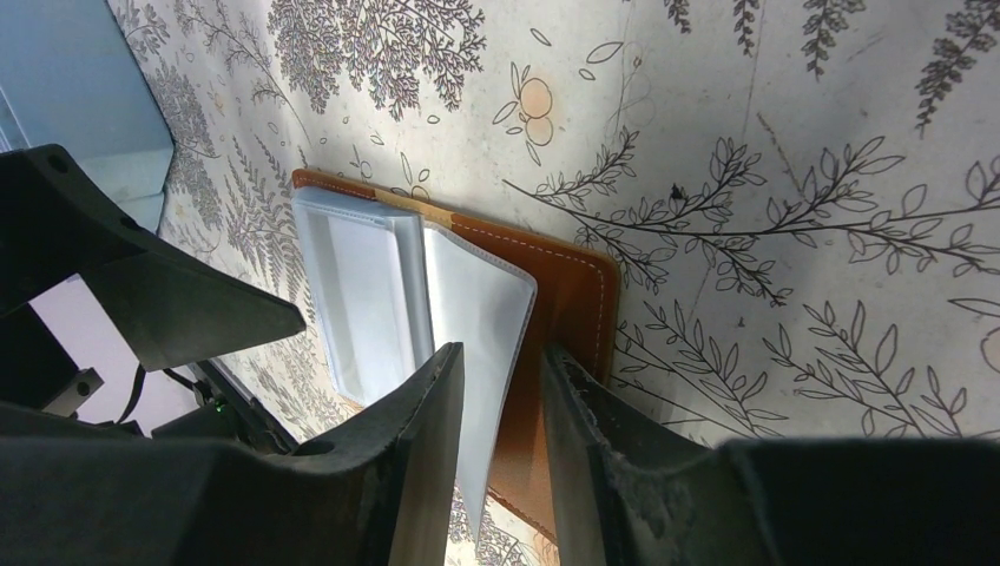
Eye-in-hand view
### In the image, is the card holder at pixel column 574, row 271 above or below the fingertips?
Above.

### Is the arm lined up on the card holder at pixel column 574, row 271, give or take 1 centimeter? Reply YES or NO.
NO.

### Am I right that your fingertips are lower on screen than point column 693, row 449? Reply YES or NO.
NO.

